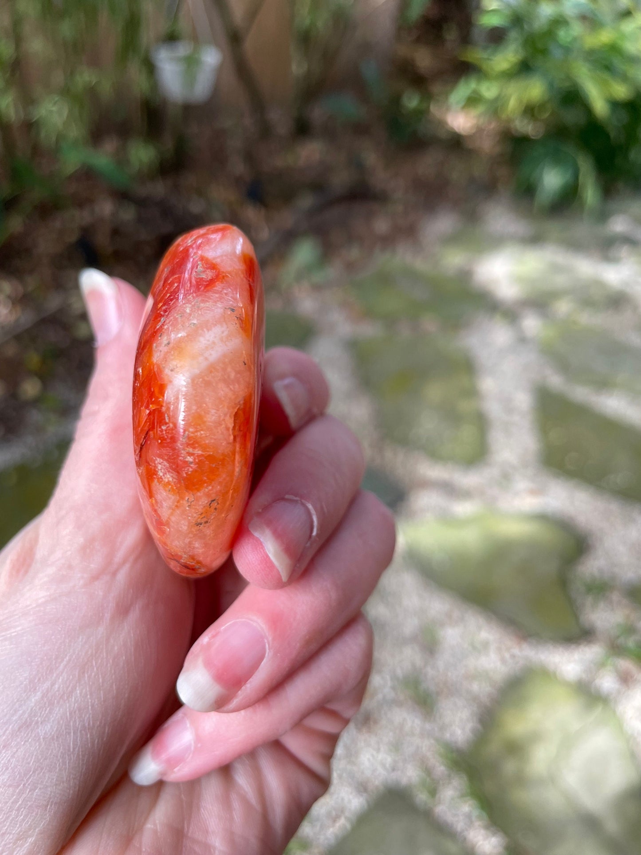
What's the span of the orange polished stone at 200,395 along its longest direction? No need to be exact. Answer in a sentence. The object referred to as the orange polished stone at 200,395 is roughly 0.06m long.
depth of the orange polished stone at 200,395
No need to be exact. Answer in a sentence. From where the picture was taken, the orange polished stone at 200,395 is about 0.15m away.
